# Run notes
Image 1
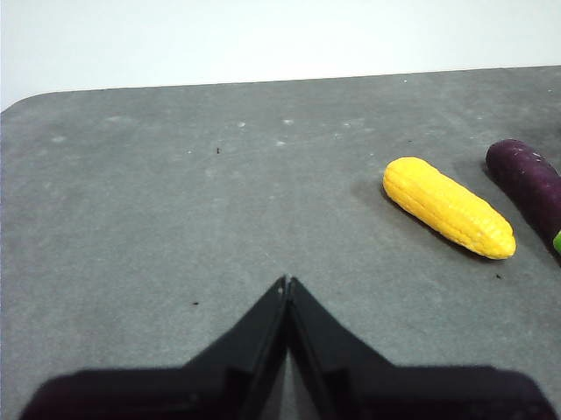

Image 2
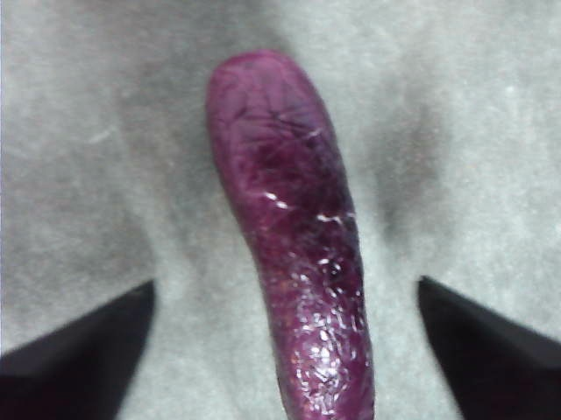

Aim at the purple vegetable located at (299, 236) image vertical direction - up
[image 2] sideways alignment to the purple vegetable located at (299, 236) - right 0.4 cm
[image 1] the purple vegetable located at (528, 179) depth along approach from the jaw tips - 22.4 cm
